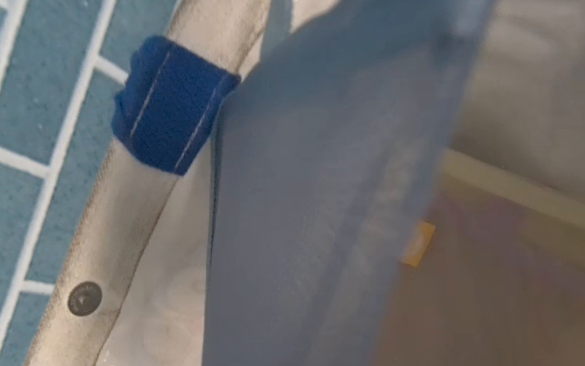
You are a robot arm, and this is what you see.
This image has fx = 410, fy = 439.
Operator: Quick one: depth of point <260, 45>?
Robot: It's 5.8 inches away.
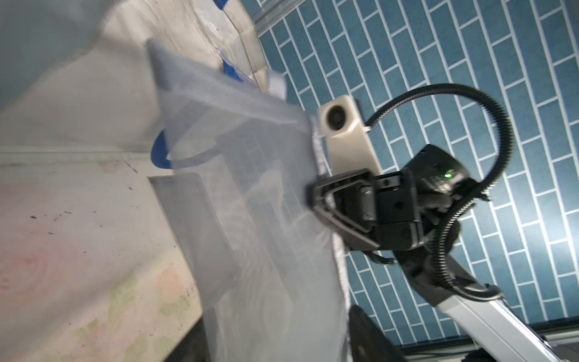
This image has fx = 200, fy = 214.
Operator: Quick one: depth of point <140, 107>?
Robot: It's 7.8 inches away.
